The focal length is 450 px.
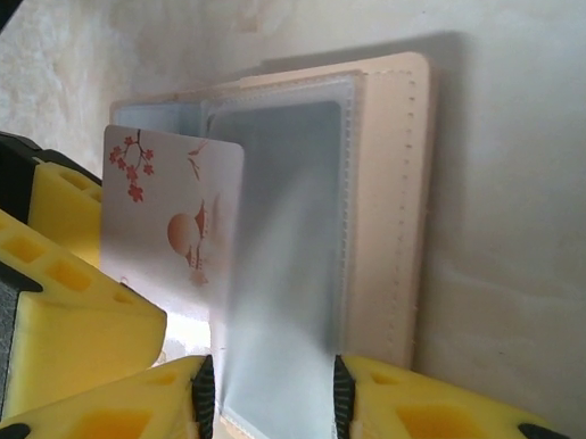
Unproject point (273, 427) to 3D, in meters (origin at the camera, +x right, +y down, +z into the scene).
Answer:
(-0.005, 0.057, 0.125)

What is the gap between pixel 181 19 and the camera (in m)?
0.159

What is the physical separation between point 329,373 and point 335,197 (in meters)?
0.043

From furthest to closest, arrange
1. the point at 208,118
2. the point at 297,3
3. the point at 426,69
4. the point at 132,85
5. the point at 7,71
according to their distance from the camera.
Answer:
the point at 7,71 > the point at 132,85 > the point at 208,118 > the point at 297,3 > the point at 426,69

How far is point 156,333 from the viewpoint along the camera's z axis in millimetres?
112

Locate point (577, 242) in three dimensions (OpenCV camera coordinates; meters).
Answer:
(0.045, 0.004, 0.072)

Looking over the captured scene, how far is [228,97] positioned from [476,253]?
8.7 cm

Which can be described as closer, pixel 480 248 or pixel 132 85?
pixel 480 248

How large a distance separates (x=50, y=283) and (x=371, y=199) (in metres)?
0.072

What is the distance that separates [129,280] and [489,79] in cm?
11.9

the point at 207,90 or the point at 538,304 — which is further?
the point at 207,90

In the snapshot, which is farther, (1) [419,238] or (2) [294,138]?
(2) [294,138]

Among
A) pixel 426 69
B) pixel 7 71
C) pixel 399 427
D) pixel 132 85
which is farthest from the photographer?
pixel 7 71

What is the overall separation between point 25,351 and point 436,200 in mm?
88

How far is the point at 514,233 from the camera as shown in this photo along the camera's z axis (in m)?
0.079

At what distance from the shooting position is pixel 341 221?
0.346ft

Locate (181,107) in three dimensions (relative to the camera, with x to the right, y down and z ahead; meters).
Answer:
(-0.039, -0.039, 0.154)

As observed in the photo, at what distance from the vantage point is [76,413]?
68 mm

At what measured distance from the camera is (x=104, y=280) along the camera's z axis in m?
0.109

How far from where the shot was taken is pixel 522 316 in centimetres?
7.9

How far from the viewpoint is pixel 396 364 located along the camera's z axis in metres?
0.095

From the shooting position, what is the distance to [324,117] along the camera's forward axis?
0.107 metres

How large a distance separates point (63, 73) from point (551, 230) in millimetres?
280
